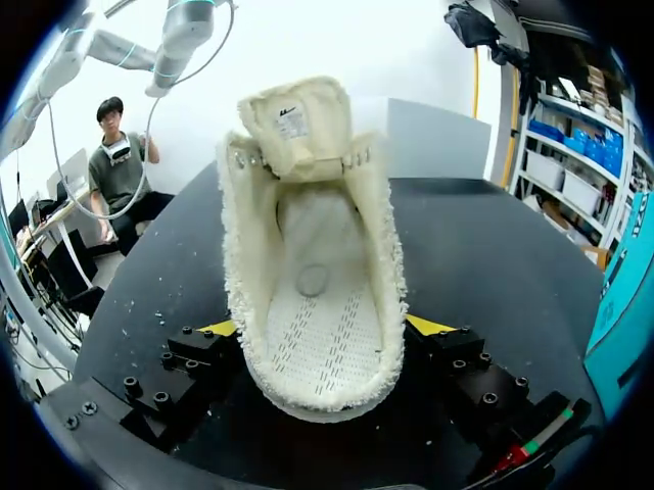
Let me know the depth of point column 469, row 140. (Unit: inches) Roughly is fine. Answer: around 13 in
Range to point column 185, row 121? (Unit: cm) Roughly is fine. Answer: around 114 cm
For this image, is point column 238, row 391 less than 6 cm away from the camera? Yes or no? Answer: no
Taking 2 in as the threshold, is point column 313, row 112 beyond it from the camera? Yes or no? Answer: yes
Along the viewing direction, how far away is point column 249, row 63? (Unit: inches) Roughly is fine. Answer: around 40 in
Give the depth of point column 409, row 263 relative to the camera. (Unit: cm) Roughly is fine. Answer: around 17 cm
